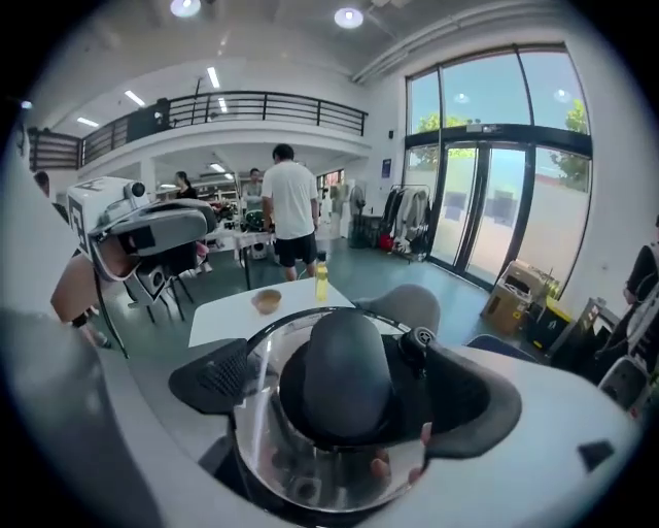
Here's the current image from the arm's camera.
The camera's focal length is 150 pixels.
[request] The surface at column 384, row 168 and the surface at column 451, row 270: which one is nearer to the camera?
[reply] The closer one is the surface at column 451, row 270.
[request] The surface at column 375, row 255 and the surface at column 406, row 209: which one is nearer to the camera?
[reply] The closer one is the surface at column 406, row 209.
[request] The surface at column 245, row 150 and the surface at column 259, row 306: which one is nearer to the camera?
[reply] The closer one is the surface at column 259, row 306.
